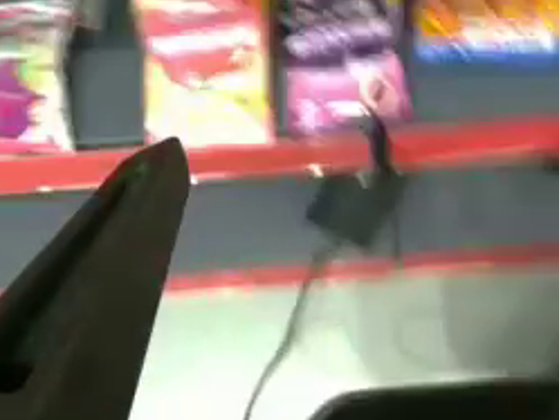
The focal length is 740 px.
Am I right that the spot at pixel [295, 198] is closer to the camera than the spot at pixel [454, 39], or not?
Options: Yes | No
No
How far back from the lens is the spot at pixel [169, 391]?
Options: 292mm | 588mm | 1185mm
1185mm
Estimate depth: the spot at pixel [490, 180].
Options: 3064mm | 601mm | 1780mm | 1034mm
1034mm
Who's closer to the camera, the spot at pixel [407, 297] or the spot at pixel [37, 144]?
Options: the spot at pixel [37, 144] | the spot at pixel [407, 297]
the spot at pixel [37, 144]
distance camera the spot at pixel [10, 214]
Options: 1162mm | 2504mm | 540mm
1162mm
